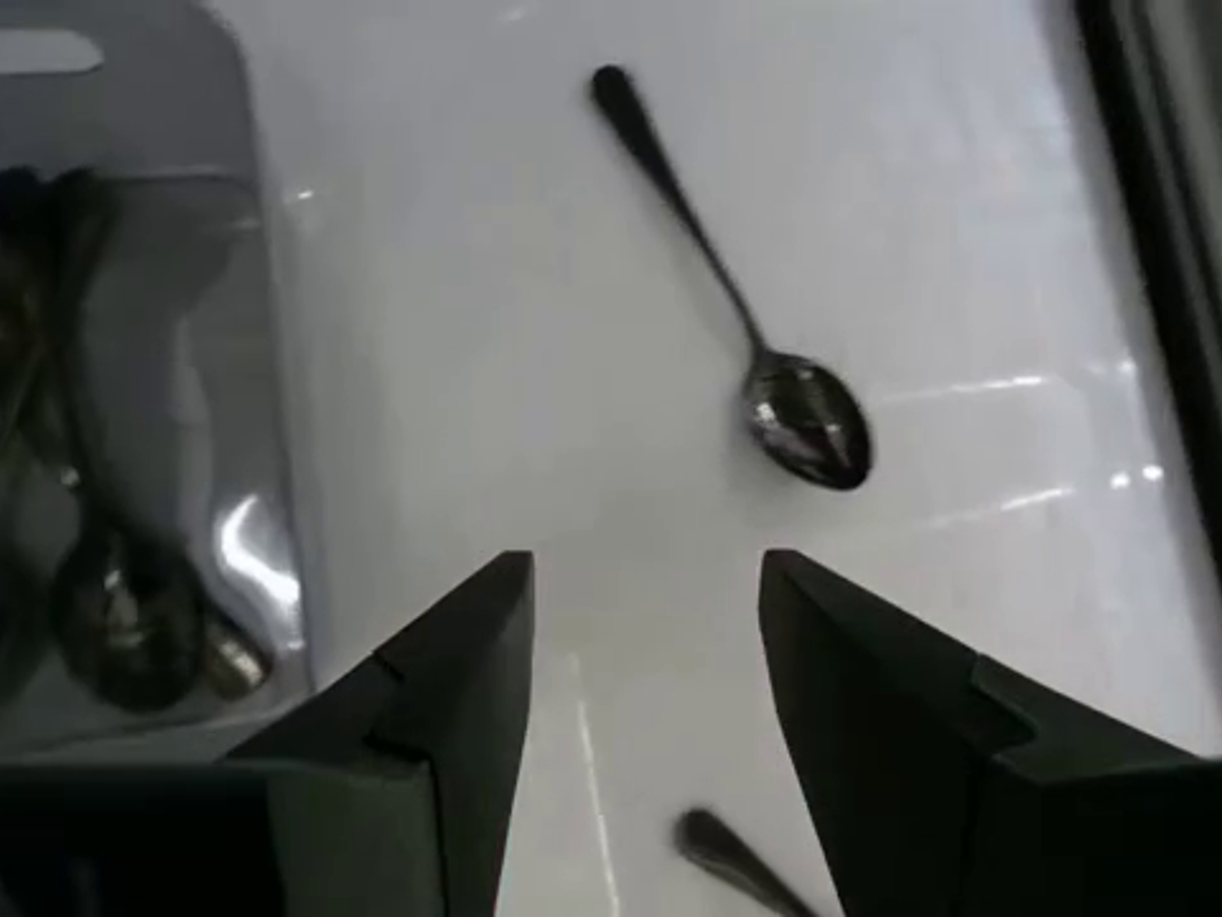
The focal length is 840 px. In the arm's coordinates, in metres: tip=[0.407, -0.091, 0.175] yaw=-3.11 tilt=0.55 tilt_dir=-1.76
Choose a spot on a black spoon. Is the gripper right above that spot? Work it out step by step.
Black spoon: at (805, 419)
Where the gripper would land: (556, 601)
Error right in the image ≈ 0.083 m
Error up in the image ≈ 0.061 m
Image right, in the arm's axes = (cos(yaw), sin(yaw)) = (cos(-3.11), sin(-3.11)) = (-1.000, -0.032)
Image up, in the arm's axes = (-sin(yaw), cos(yaw)) = (0.032, -1.000)
Move = error right * image right + error up * image up = 0.083 * (-1.000, -0.032) + 0.061 * (0.032, -1.000) = (-0.081, -0.064) m
New position = tip + move = (0.407, -0.091) + (-0.081, -0.064) = (0.326, -0.155) m
Distance to move = sqrt((-0.081)^2 + (-0.064)^2) = 0.103 m
Lined up (within 0.02 m)? 0.103 >= 0.02, so no
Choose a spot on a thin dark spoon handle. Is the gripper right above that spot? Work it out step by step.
Thin dark spoon handle: at (612, 87)
Where the gripper would land: (556, 601)
Error right in the image ≈ 0.018 m
Error up in the image ≈ 0.182 m
Image right, in the arm's axes = (cos(yaw), sin(yaw)) = (cos(-3.11), sin(-3.11)) = (-1.000, -0.032)
Image up, in the arm's axes = (-sin(yaw), cos(yaw)) = (0.032, -1.000)
Move = error right * image right + error up * image up = 0.018 * (-1.000, -0.032) + 0.182 * (0.032, -1.000) = (-0.012, -0.183) m
New position = tip + move = (0.407, -0.091) + (-0.012, -0.183) = (0.395, -0.274) m
Distance to move = sqrt((-0.012)^2 + (-0.183)^2) = 0.183 m
Lined up (within 0.02 m)? 0.183 >= 0.02, so no
